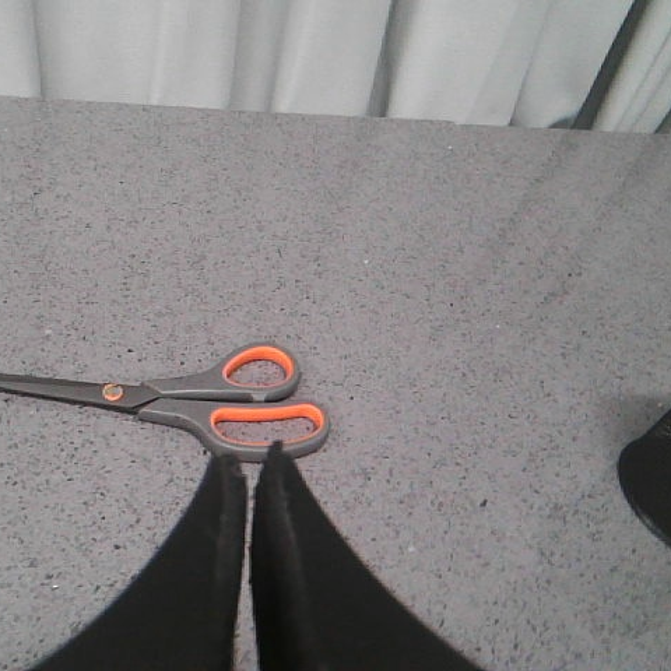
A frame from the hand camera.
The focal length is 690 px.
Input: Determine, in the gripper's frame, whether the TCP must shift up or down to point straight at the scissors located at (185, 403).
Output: down
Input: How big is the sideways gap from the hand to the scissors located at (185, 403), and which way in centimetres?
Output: left by 3.4 centimeters
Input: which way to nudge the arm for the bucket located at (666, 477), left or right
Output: right
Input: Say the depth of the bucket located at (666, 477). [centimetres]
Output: about 38.0 centimeters
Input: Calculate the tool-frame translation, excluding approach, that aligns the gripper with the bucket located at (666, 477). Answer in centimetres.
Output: right by 22.8 centimeters, down by 14.8 centimeters
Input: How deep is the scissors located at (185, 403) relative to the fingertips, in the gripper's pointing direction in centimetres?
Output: about 23.5 centimeters
